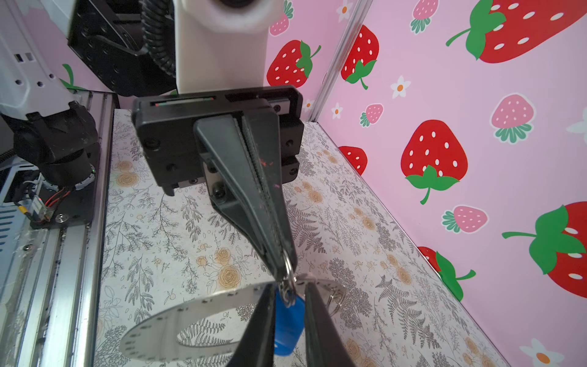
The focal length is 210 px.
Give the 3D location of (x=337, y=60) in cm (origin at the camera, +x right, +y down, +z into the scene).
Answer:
(18.6, -43.6, 80.9)

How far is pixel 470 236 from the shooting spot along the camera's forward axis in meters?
0.523

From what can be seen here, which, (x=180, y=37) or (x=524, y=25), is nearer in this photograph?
(x=180, y=37)

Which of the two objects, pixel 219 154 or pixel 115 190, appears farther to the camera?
pixel 115 190

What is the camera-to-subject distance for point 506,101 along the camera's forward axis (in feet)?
1.492

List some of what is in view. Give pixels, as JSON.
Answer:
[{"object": "keyring", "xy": [190, 320]}]

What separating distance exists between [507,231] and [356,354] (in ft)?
1.416

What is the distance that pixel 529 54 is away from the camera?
42.3cm

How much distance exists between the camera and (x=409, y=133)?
632 mm

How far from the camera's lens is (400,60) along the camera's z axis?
0.639 m

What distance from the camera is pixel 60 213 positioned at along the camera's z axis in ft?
1.110

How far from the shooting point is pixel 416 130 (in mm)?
615

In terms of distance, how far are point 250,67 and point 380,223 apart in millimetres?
606

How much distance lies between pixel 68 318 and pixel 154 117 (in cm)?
35.1

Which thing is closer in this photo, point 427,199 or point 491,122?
point 491,122

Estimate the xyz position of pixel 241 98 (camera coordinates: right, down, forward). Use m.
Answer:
(-0.031, -0.048, 0.131)

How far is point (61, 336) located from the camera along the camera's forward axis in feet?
0.854

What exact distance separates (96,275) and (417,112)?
0.801 m
